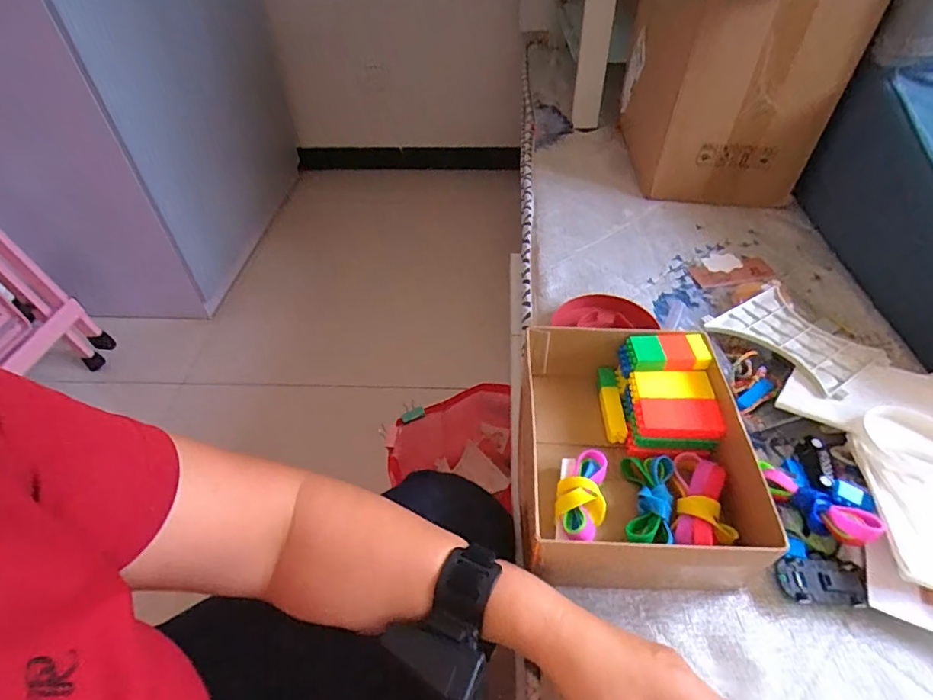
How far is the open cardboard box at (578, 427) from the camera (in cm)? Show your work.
Edge pixels: (519, 523), (782, 523)
True size ≈ 22.6 cm
Apparent size = 782 - 519 = 263 px
Focal length ≈ 500 px
Distance from the camera = focal length · true size / apparent size = 500 · 22.6 / 263 = 43.0 cm
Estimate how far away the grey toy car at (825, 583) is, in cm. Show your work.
Edge pixels: (774, 575), (865, 583)
True size ≈ 6.9 cm
Apparent size = √((865 - 774)² + (583 - 575)²) = 91 px
Distance from the camera = focal length · true size / apparent size = 500 · 6.9 / 91 = 37.9 cm
